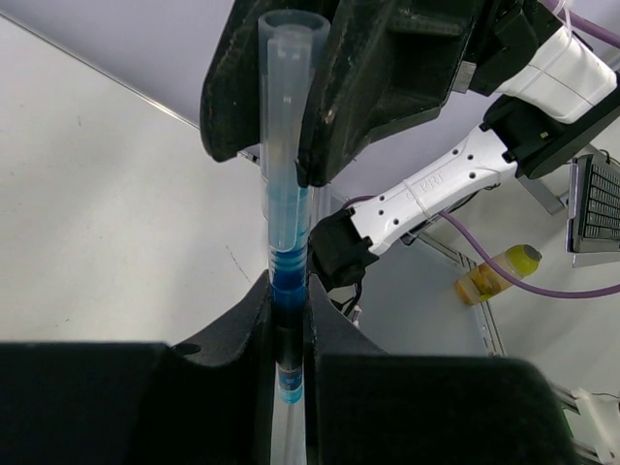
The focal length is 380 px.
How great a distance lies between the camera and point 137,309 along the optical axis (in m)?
0.42

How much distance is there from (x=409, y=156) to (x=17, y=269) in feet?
2.14

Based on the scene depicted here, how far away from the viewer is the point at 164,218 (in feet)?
1.68

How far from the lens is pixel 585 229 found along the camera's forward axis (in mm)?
561

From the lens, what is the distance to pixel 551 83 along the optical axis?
30.8 cm

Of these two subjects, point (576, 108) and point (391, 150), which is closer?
point (576, 108)

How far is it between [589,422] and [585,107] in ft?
2.51

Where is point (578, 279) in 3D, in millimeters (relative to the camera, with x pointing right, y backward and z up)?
(732, -1016, -121)

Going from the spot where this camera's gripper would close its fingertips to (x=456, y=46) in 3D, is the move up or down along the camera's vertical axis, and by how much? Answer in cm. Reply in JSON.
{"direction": "up", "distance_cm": 7.1}

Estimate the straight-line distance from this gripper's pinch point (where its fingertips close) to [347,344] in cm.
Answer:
7.1

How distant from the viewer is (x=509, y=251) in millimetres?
799

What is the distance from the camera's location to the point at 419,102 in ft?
0.37

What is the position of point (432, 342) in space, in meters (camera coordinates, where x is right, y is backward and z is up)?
(0.233, -0.711, -0.202)

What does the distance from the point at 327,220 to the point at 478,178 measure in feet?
0.61

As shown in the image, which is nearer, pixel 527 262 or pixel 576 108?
pixel 576 108

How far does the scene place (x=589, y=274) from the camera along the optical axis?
1005 millimetres

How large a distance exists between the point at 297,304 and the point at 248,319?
1.7cm

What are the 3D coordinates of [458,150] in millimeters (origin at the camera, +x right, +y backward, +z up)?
(176, -444, 99)

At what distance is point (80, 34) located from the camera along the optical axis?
2.024ft

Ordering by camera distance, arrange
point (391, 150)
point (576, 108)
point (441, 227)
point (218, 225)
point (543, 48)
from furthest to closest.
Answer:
1. point (441, 227)
2. point (391, 150)
3. point (218, 225)
4. point (576, 108)
5. point (543, 48)

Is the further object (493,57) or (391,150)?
(391,150)

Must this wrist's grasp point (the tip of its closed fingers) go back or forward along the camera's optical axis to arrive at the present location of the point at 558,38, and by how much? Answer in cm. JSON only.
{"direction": "forward", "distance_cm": 11.2}

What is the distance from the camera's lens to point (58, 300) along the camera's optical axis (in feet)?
1.24

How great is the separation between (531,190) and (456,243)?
0.26 metres

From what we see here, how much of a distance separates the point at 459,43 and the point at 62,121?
55.5cm

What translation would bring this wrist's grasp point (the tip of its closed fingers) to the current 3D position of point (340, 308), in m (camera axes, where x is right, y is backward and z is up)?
(0.055, -0.441, -0.097)

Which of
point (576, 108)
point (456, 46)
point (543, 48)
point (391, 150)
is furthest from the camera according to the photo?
point (391, 150)
